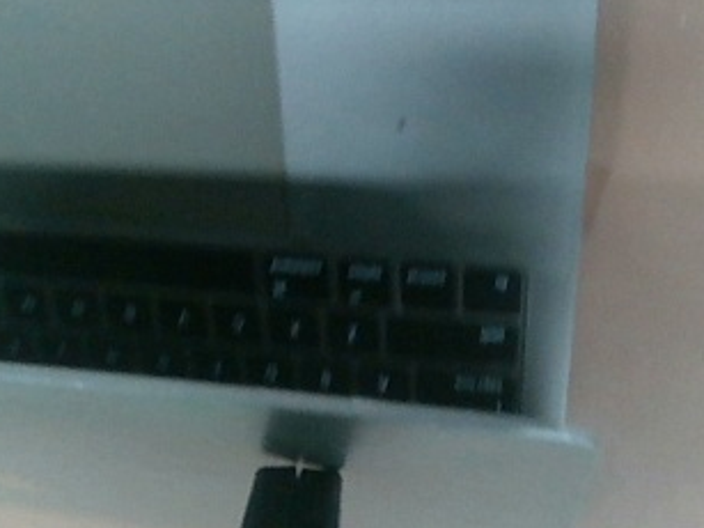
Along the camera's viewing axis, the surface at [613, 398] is 27.9 cm out.
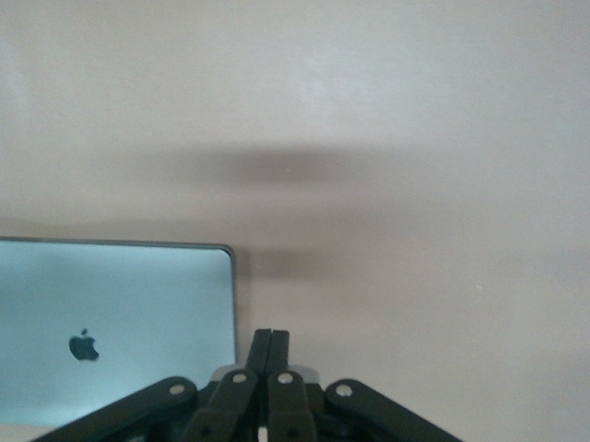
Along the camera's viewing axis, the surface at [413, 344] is 34.6 cm out.
